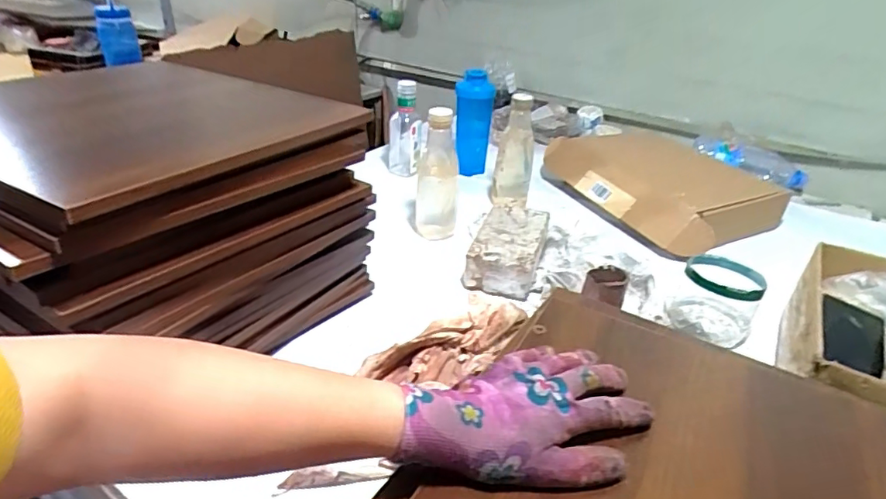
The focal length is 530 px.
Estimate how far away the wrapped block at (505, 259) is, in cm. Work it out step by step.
Edge pixels: (515, 207), (495, 295)
Actual span ≈ 15.1 cm
Span in pixels = √((515 − 495)² + (295 − 207)²) = 90 px
Depth = focal length × actual span / span in pixels = 530 × 15.1 / 90 = 88.9 cm
